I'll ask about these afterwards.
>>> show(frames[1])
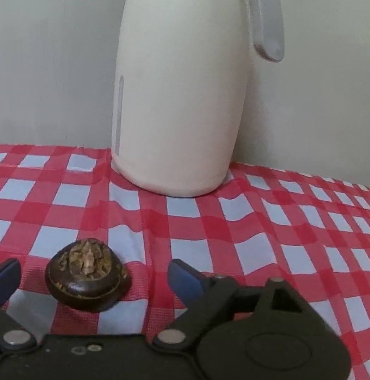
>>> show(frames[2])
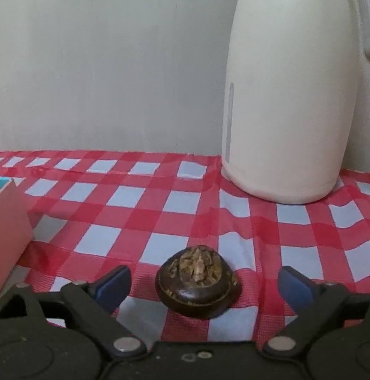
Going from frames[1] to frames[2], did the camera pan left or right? left
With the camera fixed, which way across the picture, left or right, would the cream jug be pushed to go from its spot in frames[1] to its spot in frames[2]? right
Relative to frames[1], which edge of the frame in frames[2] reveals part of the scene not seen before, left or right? left
